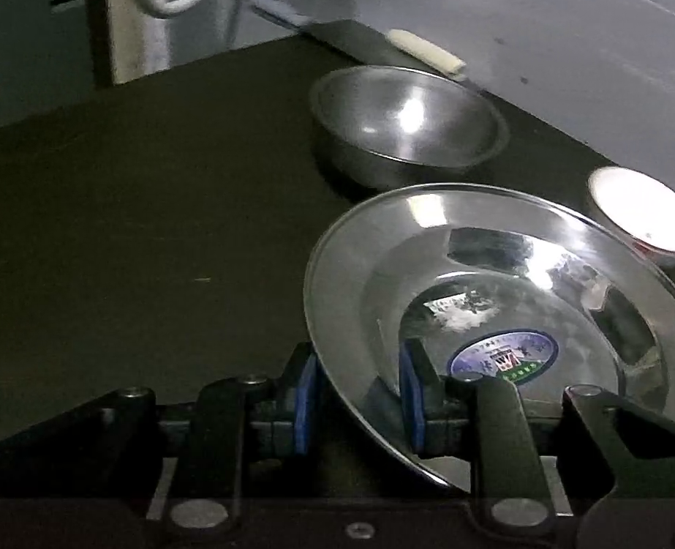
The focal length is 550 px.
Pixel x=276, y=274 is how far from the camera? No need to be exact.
Approximately 0.30 meters
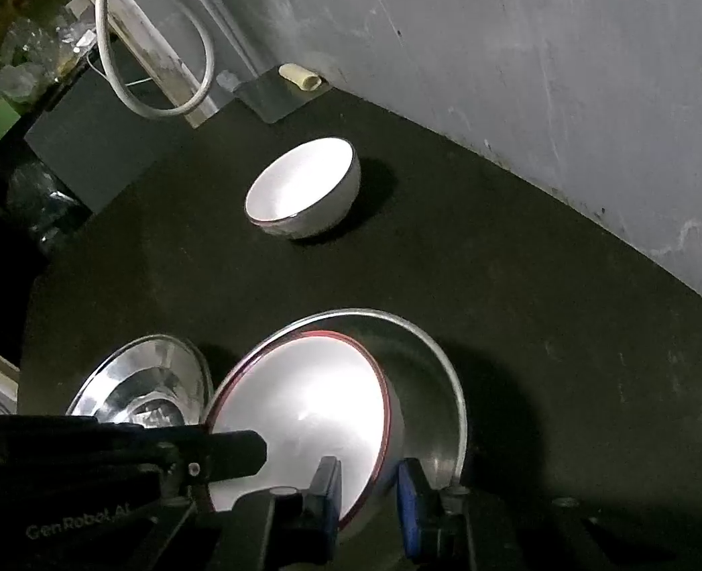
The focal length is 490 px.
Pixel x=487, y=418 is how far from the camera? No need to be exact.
Approximately 0.20 meters
